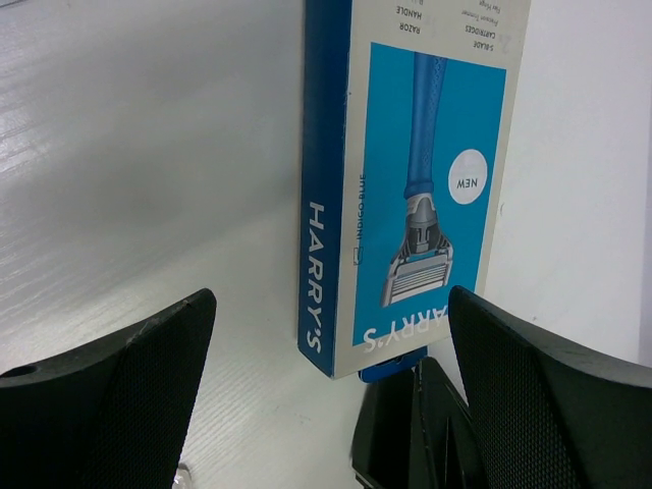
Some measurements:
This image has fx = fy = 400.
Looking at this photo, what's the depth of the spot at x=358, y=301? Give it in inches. 7.3 in
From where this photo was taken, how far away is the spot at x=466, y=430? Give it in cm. 22.6 cm
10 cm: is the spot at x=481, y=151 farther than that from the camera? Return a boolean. True
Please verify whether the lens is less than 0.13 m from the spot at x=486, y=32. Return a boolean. False
